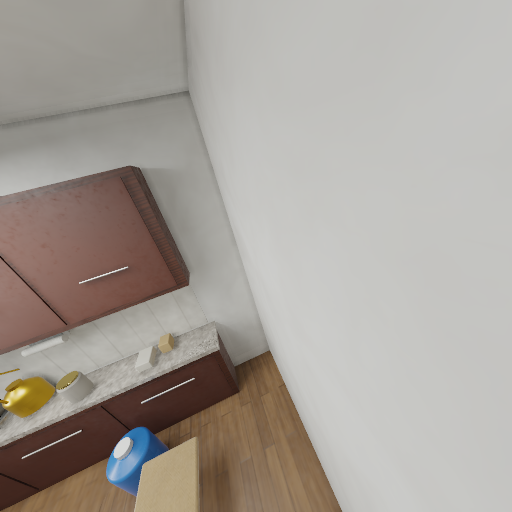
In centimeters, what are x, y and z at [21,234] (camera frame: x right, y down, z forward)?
(-149.8, -13.7, 116.6)

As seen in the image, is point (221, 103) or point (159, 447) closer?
point (221, 103)

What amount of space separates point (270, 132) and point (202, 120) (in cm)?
112.5

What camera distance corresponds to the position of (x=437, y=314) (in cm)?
19.3

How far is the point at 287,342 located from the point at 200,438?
1.847 m

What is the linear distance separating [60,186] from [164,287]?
0.938 m

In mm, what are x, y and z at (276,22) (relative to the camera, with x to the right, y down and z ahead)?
(30, -343, 268)

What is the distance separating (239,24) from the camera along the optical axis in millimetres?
367

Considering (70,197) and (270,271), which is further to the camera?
(70,197)

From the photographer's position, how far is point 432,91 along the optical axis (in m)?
0.139

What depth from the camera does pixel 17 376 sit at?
5.658ft

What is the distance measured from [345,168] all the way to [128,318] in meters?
2.258

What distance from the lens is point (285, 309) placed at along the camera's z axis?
33.35 inches

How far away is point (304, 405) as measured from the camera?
1327 millimetres

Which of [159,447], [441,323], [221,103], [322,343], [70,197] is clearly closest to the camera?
[441,323]

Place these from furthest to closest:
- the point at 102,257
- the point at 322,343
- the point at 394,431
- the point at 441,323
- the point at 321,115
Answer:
the point at 102,257 > the point at 322,343 > the point at 394,431 > the point at 321,115 > the point at 441,323

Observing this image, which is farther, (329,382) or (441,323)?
(329,382)

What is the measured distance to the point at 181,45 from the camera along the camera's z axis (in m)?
0.892

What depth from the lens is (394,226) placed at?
205 mm

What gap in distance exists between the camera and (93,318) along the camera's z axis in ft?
4.937

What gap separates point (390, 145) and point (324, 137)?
0.103m

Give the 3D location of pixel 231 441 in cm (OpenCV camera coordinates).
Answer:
(-25.1, 190.3, 187.3)

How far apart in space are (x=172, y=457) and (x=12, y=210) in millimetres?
2111
